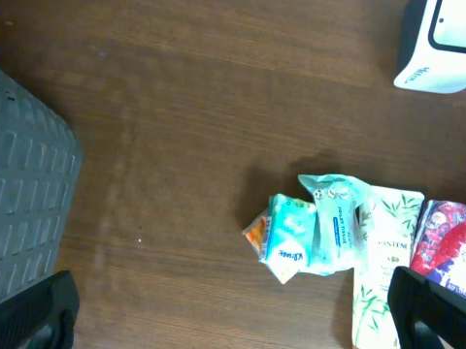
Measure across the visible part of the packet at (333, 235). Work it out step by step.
Actual size ≈ 11.0 cm
Edge pixels: (333, 174), (333, 272)
Size in pixels = 272 − 174 = 98 px
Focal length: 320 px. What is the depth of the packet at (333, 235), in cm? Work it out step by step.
Distance from the camera = focal length × actual size / size in pixels = 320 × 11.0 / 98 = 35.9 cm
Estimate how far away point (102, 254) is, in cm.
38.1
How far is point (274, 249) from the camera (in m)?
0.33
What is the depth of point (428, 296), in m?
0.08
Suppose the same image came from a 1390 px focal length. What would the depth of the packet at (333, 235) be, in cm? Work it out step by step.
Distance from the camera = focal length × actual size / size in pixels = 1390 × 11.0 / 98 = 156.0 cm
